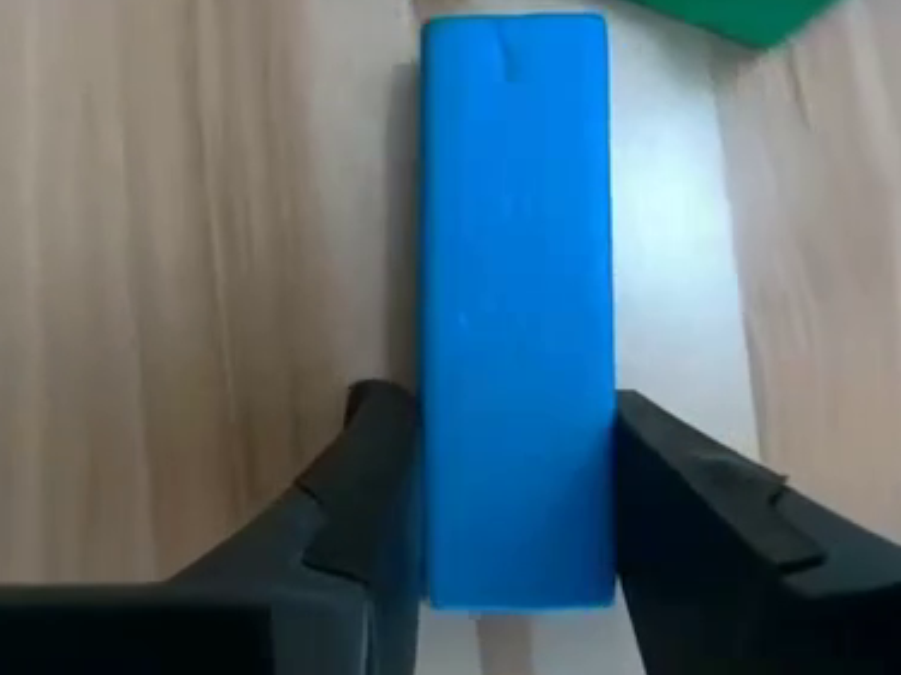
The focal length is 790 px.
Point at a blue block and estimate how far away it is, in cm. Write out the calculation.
Location: (517, 368)
Opposite edges: (517, 18), (517, 611)
Span in pixels = 611 - 18 = 593 px
Physical span ~ 7.4 cm
Depth = focal length * physical span / span in pixels = 790 * 7.4 / 593 = 9.9 cm
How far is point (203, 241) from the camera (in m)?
0.105
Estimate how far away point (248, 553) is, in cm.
6.3
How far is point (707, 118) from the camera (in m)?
0.110
